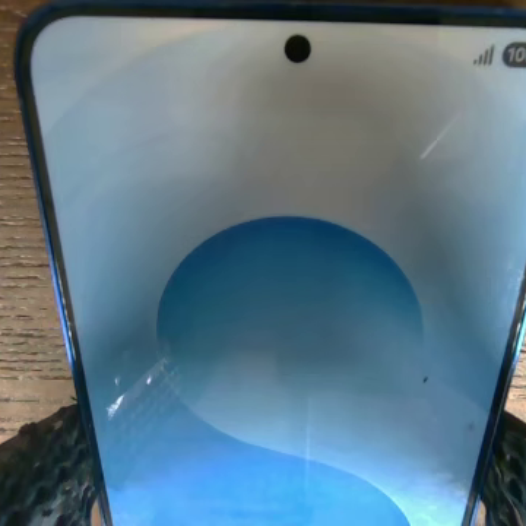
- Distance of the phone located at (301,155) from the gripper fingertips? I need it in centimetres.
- 5.6cm
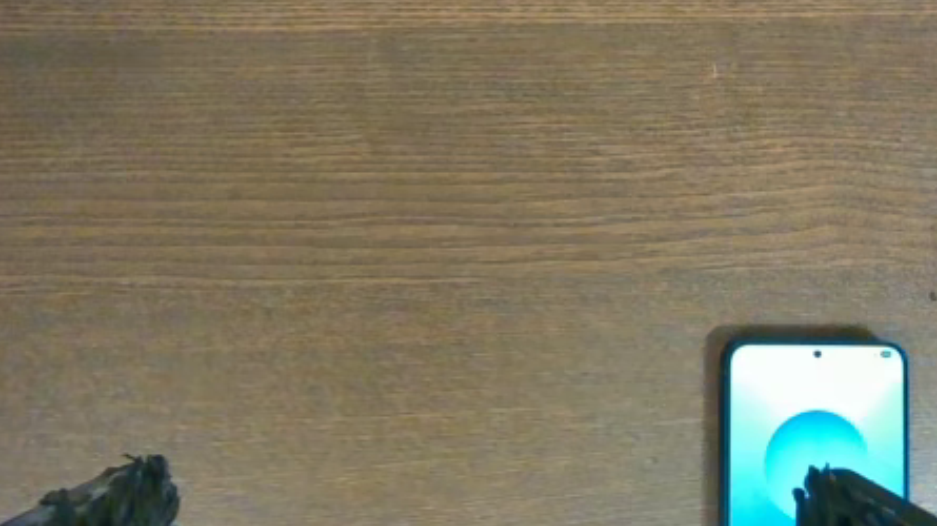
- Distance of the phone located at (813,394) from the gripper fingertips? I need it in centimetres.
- 22.4cm
